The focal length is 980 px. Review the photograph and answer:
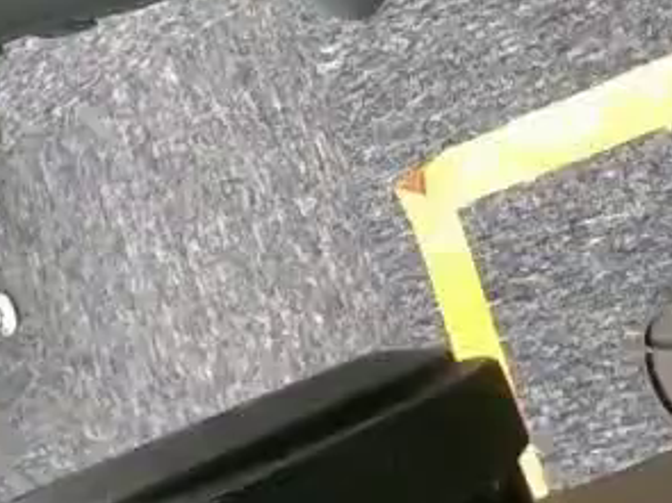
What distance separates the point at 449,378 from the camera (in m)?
0.160

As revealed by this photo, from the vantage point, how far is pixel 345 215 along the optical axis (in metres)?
0.786

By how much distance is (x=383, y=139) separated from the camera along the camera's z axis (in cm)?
75.3

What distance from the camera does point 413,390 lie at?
0.518 ft

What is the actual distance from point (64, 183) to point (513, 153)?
1.632 ft

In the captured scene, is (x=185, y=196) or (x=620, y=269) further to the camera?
(x=185, y=196)

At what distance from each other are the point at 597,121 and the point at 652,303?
0.418 feet

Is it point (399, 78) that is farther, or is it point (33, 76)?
point (33, 76)

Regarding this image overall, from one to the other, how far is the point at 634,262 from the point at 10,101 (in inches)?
26.84

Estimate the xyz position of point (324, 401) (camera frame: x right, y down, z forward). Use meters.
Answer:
(-0.001, 0.023, 0.153)

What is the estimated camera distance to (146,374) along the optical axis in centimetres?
95.4

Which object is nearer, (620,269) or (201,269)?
(620,269)

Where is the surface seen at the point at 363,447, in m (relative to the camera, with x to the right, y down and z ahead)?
(0.004, 0.028, 0.143)

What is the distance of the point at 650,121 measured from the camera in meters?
0.616

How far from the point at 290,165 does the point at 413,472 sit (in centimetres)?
68.0

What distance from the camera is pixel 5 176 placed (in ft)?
3.460

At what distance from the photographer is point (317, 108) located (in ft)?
2.595

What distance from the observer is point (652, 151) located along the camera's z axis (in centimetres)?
61.7

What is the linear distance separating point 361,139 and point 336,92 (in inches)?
1.76

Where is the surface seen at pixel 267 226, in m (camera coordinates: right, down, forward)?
(-0.054, -0.022, 0.839)

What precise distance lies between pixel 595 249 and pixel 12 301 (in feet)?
2.155
